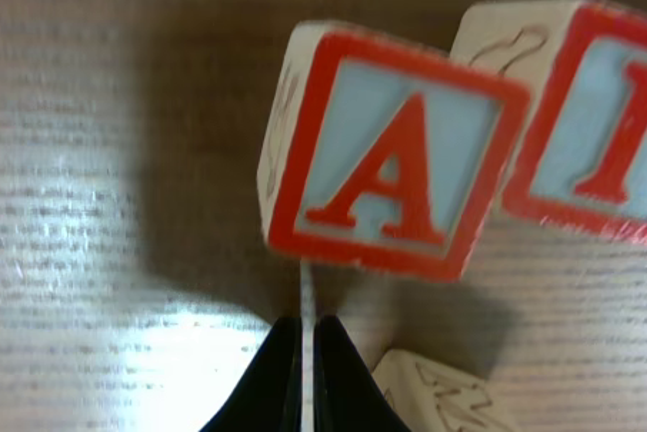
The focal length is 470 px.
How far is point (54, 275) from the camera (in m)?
0.091
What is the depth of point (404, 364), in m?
0.103
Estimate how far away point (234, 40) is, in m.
0.082
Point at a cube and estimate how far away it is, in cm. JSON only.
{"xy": [394, 126], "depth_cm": 5.9}
